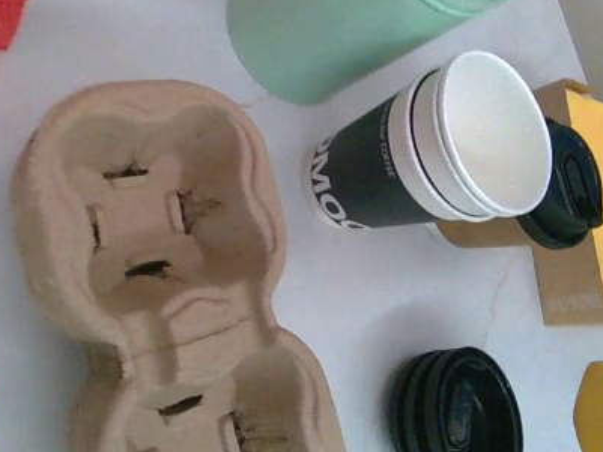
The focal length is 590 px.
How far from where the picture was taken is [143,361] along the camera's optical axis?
230 millimetres

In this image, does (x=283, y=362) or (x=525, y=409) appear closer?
(x=283, y=362)

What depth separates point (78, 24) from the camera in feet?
1.043

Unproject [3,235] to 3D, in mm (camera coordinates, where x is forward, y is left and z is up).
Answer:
(279, 144, -4)

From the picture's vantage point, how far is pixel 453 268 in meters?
0.463

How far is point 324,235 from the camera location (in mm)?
394

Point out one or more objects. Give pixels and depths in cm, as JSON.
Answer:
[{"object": "takeout coffee", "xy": [567, 188], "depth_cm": 38.0}, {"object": "black-sided cup", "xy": [390, 168], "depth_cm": 31.4}, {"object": "carrier", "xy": [179, 311], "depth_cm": 23.9}]

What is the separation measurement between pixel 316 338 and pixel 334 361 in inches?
0.77

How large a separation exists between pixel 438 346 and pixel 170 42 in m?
0.280

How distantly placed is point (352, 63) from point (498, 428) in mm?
256

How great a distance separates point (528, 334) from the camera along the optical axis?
501 mm

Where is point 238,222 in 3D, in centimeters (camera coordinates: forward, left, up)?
(26.8, 2.9, 0.2)

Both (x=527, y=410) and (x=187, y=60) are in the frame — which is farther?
(x=527, y=410)

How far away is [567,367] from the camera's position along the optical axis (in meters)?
0.523

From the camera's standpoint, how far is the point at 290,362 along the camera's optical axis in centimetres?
26.9

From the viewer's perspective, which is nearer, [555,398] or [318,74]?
[318,74]

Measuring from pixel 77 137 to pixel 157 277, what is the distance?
0.073 meters

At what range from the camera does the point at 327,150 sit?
0.369 metres
